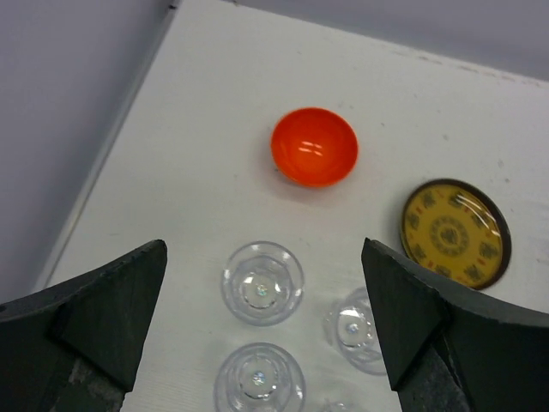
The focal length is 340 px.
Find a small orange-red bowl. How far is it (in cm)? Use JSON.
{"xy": [313, 142], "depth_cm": 45.1}
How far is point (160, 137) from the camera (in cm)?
47.1
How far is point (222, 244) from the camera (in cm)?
42.7
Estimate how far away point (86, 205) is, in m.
0.432
